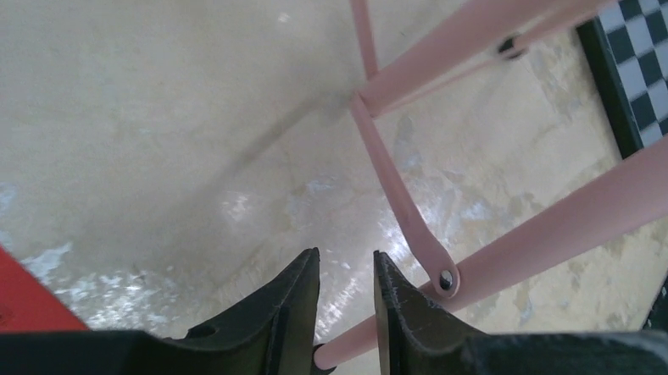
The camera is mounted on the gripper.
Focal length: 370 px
Determine the left-right offset of the black-and-white checkerboard @ <661, 68> from the fingertips. I need it in cm. Don't use digits.

Right: thirty-three centimetres.

How far to go forward till I'm level with the black-and-white checkerboard @ <661, 68> in cm? Don't use digits.

Twenty-eight centimetres.

